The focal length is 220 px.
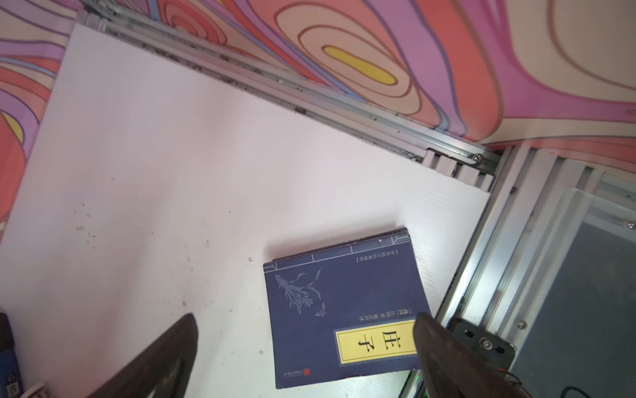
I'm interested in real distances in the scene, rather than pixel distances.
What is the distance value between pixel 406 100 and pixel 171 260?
40.6cm

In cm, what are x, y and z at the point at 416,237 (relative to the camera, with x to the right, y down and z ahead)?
(14.5, 4.8, 29.3)

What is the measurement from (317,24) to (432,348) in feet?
0.88

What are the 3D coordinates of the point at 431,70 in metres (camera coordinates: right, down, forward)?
(0.121, -0.116, 0.216)

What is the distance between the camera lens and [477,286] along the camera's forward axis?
278 mm

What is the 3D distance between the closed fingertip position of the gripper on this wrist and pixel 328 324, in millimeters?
198

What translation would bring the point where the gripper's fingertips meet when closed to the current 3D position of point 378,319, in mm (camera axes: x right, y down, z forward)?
(82, 80, 163)

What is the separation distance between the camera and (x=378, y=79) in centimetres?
27.4

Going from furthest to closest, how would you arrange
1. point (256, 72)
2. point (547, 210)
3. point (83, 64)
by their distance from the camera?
point (83, 64) > point (256, 72) > point (547, 210)

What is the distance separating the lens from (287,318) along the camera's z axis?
281mm

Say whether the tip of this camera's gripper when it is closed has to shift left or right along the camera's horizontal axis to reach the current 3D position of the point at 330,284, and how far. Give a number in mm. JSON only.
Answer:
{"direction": "right", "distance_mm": 29}

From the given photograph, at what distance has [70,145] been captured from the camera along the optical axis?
391 millimetres

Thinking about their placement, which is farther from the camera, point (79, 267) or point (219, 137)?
point (79, 267)

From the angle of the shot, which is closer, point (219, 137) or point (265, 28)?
point (265, 28)

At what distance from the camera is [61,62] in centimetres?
41.7

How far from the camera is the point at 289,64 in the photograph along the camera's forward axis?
1.122 feet

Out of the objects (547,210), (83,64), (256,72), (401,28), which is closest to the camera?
(401,28)

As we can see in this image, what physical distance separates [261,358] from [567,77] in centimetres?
42.7

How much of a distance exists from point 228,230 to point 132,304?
202 millimetres

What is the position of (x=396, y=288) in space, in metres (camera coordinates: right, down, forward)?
(0.105, 0.098, 0.261)

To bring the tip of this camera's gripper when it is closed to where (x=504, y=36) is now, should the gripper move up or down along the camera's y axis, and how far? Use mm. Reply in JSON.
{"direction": "up", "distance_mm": 155}

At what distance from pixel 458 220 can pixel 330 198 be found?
167 millimetres

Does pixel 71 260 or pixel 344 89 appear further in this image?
pixel 71 260

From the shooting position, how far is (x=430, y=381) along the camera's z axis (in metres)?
0.08

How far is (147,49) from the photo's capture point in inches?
15.29

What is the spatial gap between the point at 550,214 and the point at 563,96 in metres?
0.15

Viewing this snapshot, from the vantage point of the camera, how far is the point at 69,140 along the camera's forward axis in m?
0.39
